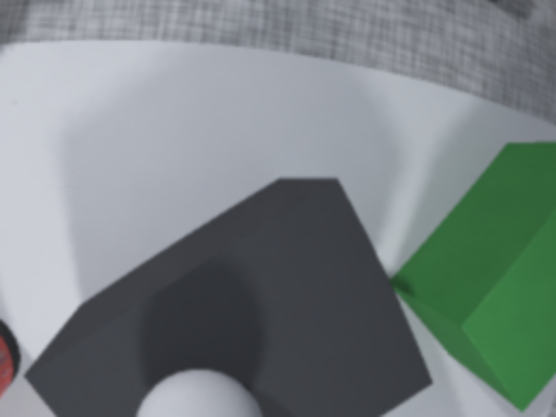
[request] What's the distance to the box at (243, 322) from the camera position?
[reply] 0.142 m
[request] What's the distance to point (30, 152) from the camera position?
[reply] 0.211 m
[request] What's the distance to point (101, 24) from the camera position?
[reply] 0.215 m
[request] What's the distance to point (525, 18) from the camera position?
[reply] 0.263 m
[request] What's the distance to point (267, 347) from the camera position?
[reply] 0.144 m
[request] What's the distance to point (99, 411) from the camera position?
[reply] 0.134 m
